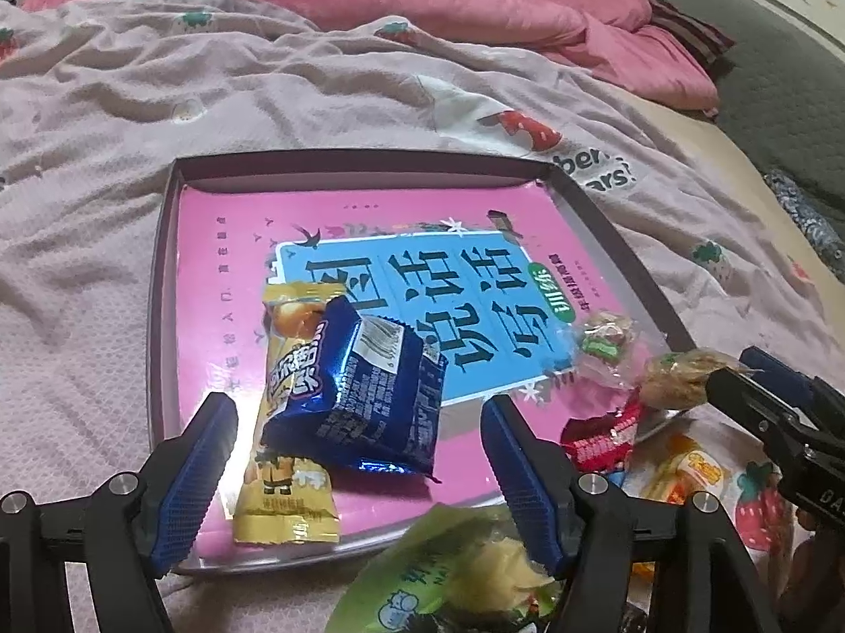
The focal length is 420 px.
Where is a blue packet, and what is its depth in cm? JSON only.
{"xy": [364, 391], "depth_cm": 14.9}
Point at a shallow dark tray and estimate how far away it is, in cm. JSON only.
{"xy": [161, 301], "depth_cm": 17.9}
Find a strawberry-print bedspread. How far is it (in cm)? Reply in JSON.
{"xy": [34, 206], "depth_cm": 20.8}
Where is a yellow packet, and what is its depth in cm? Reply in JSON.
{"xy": [285, 455], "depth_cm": 14.3}
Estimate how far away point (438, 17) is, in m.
0.589
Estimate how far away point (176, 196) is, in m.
0.231
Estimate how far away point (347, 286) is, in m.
0.230
